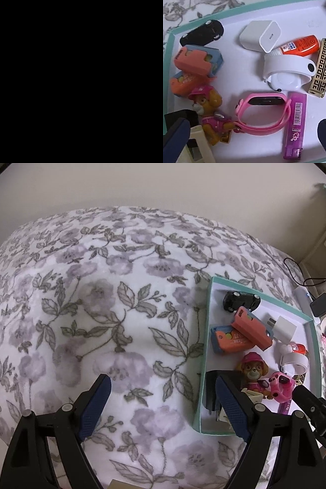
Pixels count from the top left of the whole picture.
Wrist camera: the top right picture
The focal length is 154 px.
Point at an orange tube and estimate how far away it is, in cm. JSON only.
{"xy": [302, 45], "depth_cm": 18.8}
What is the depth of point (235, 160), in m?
0.172
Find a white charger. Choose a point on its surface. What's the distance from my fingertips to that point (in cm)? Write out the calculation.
Where the fingertips would meet: pixel (253, 116), depth ≈ 12.9 cm
White charger: pixel (261, 35), depth ≈ 18.3 cm
Forward = object depth - fingertip depth = 18.3 - 12.9 = 5.4 cm
Right of the fingertips ≈ 1.0 cm
Down from the fingertips ≈ -8.3 cm
Total distance = √(forward² + right² + down²) = √(5.4² + 1.0² + (-8.3)²) = 10.0 cm
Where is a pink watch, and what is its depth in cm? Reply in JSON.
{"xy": [262, 113], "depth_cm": 18.8}
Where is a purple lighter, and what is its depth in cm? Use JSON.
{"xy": [295, 125], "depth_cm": 16.4}
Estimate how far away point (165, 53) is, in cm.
22.7
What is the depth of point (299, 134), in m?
0.160
